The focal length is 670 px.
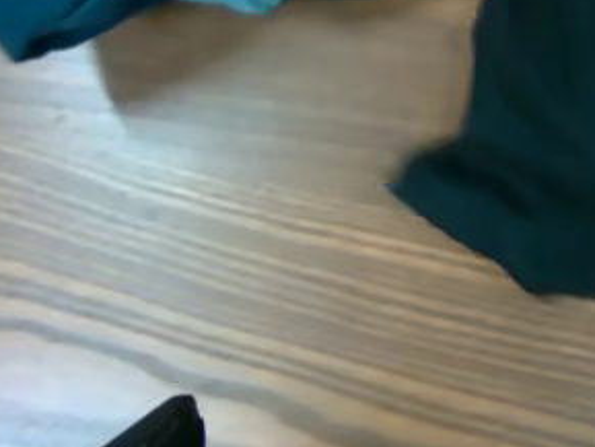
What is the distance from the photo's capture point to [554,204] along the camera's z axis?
373 mm

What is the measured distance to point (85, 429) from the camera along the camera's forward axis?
1.345 ft

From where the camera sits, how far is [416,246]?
38.8 cm

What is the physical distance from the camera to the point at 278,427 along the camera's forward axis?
0.397 meters

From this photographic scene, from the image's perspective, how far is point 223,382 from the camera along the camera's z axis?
40.1 cm

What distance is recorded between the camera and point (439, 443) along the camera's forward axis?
1.263ft

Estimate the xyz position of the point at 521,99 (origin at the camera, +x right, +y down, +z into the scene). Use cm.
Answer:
(13.1, -7.2, 37.3)

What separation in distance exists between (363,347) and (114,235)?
158mm

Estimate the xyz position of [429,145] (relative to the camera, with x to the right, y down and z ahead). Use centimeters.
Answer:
(7.8, -4.6, 38.8)

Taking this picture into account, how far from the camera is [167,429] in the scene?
0.087m

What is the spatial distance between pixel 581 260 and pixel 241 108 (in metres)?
0.219

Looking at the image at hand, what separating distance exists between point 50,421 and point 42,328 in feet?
0.173

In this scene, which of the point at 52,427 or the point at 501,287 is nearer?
the point at 501,287

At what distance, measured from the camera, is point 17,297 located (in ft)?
1.364

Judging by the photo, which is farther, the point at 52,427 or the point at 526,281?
the point at 52,427

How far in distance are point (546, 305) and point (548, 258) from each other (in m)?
0.028

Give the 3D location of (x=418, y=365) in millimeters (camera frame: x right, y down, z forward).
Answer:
(71, 83, 387)

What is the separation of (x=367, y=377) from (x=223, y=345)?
0.280 feet

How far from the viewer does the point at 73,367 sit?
411 mm

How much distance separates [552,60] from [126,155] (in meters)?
0.254
